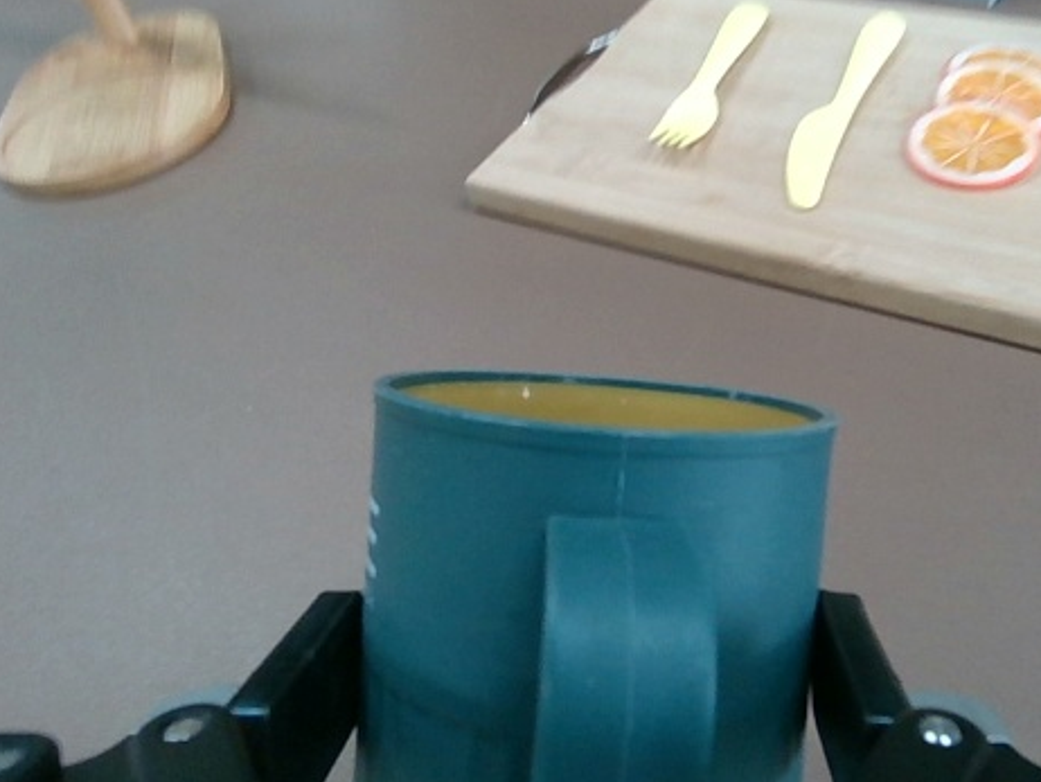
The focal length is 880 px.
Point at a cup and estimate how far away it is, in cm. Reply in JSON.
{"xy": [593, 573], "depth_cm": 9.7}
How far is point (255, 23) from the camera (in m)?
0.626
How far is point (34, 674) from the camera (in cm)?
27.6
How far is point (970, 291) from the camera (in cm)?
33.6
